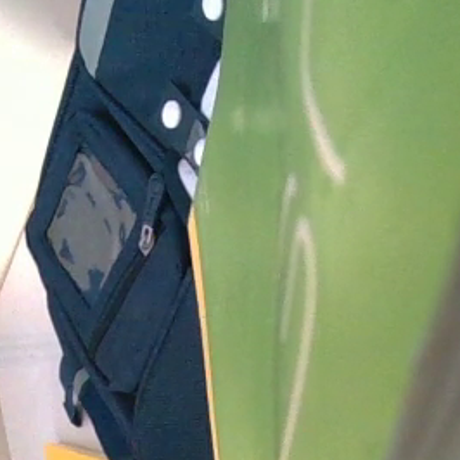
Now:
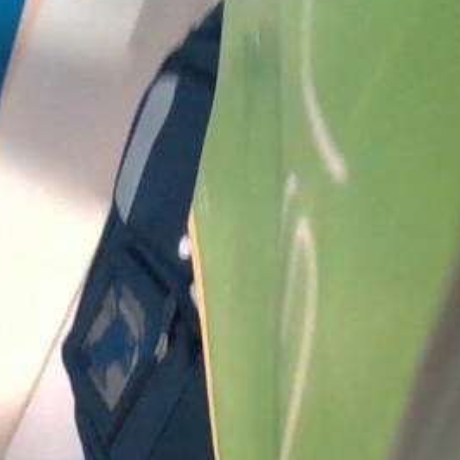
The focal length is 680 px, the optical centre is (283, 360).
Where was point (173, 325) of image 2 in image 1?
[159, 215]
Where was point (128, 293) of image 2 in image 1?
[102, 166]
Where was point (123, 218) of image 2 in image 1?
[90, 70]
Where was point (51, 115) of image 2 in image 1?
out of view
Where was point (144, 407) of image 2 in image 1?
[122, 304]
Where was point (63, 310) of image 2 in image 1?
[36, 173]
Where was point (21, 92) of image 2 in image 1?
out of view
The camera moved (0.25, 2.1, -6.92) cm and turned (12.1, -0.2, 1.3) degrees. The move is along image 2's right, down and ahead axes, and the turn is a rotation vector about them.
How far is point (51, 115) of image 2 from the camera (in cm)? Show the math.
Match in image 1: out of view, so can't triangulate
Depth ≈ 56.1 cm
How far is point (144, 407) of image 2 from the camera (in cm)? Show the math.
Match in image 1: (122, 304)
Lens distortion: small
Without the rotation = (122, 304) rotated by (-12.1, 0.2, -1.3) degrees = (124, 452)
Disparity in y = 452 - 407 = 45 px
Pixels from centre = 452 - 360 = 92 px
Depth = (focal length · move down - pixels from centre · move ahead) / disparity = (680 · 2.1 - 92 · (-6.92)) / 45 = (1428 - (-636.64)) / 45 = 2064.64 / 45 = 45.9 cm
